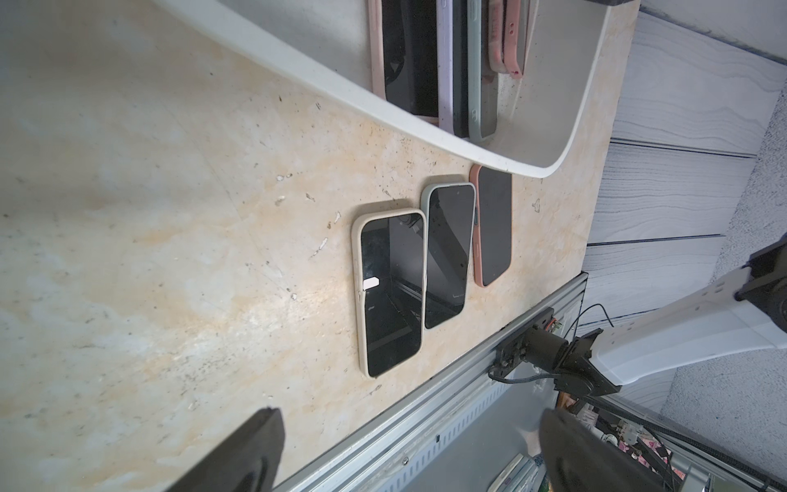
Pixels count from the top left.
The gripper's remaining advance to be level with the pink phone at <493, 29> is 212 millimetres.
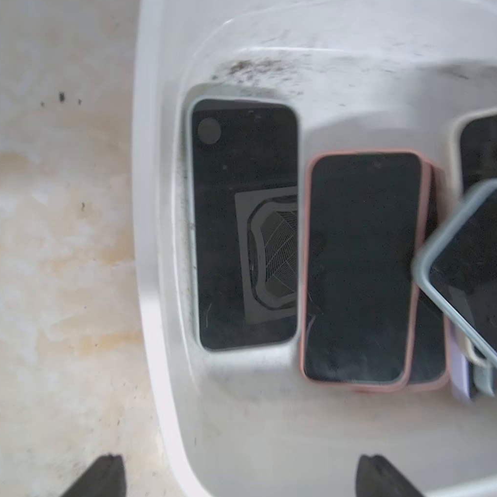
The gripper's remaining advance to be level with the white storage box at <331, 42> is 183 millimetres.
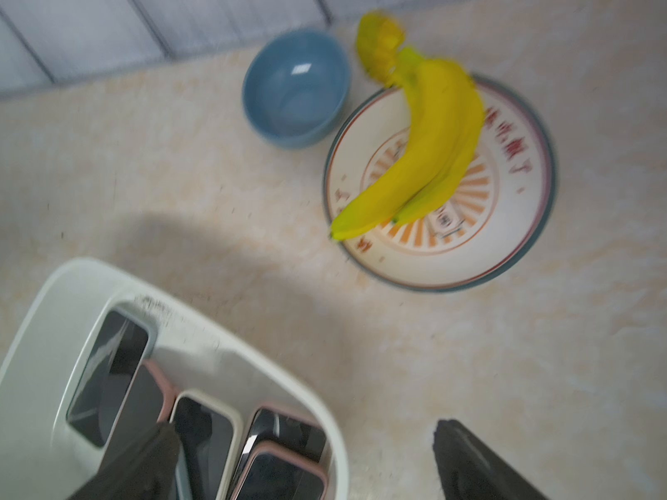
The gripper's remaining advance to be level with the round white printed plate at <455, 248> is 176 millimetres.
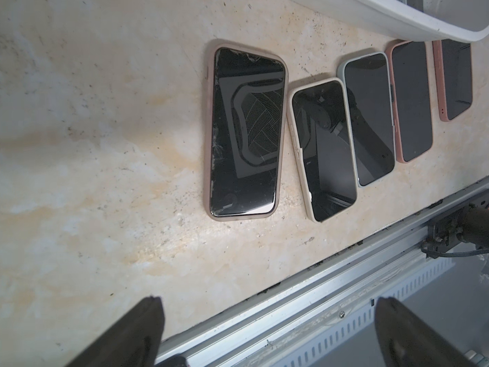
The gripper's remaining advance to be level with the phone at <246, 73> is 169 millimetres.
